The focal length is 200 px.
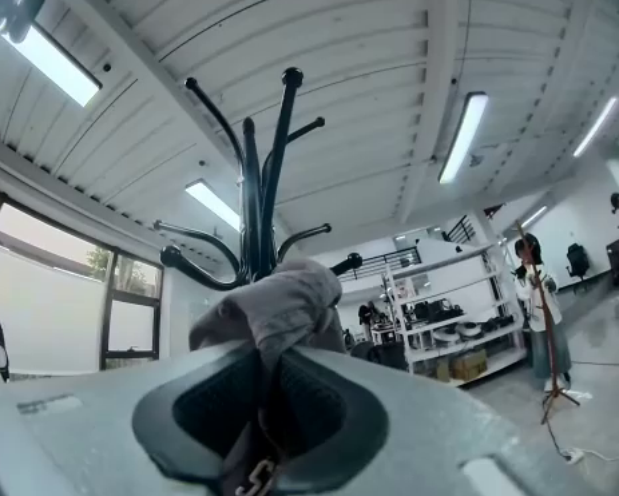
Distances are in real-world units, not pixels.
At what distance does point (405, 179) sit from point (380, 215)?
2.926 ft

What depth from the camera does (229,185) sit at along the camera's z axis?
202.2 centimetres

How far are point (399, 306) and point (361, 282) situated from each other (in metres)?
4.07

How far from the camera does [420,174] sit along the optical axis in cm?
223.5

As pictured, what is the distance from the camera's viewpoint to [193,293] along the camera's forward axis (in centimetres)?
313.8

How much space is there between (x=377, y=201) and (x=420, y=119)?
1.37 meters

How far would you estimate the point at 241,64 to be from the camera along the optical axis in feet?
3.30

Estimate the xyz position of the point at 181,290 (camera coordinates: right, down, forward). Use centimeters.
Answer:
(-211.6, 74.2, 287.5)

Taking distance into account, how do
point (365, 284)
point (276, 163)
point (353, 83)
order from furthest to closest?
point (365, 284)
point (353, 83)
point (276, 163)

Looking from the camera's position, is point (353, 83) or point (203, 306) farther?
point (203, 306)

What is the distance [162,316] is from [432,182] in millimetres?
4589

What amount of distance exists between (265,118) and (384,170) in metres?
1.55

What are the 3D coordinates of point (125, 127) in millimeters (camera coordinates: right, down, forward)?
(-1468, -1013, 1057)

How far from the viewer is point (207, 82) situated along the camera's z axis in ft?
3.41

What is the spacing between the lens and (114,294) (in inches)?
75.20

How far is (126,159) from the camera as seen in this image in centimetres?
132.0

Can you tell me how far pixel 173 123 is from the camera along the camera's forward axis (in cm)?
121.3

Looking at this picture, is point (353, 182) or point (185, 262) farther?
point (353, 182)

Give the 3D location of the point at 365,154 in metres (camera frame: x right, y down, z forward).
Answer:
(0.632, -1.001, 2.072)

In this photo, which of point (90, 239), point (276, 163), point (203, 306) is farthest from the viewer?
point (203, 306)

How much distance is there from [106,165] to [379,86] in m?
2.62

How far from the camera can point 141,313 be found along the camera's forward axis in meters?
2.28

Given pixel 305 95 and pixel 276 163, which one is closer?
pixel 276 163
